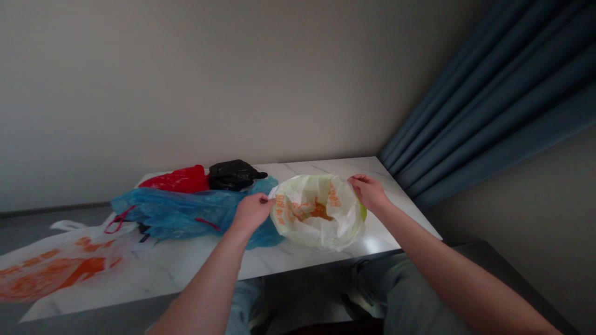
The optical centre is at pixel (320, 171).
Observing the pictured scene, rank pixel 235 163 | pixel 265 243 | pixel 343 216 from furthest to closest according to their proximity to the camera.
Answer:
pixel 235 163 > pixel 265 243 > pixel 343 216

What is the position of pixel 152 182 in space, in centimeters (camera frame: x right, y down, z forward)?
(-60.3, 5.0, 52.5)

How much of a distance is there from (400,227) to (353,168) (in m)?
0.574

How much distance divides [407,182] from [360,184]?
48.9 cm

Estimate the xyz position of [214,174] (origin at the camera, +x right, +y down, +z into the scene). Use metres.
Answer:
(-0.413, 0.015, 0.572)

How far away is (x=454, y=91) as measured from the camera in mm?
441

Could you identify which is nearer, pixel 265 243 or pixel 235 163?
pixel 265 243

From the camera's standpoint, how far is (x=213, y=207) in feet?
1.575

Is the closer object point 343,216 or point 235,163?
point 343,216

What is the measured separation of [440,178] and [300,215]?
0.567m

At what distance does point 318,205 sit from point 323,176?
7.35 inches

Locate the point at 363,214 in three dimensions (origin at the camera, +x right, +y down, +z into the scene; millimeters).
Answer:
(117, 152, 392)

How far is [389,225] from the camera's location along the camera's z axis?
1.035 feet

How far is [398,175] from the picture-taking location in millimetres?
767

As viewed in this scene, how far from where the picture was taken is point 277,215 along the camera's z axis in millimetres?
375

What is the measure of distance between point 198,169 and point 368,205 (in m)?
0.703

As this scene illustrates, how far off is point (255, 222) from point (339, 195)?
0.221 m

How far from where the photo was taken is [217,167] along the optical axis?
0.587 metres

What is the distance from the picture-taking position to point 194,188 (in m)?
0.549

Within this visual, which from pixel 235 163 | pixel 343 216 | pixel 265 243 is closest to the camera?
pixel 343 216

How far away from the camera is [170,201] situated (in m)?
0.432

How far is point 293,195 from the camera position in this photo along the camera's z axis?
1.447ft
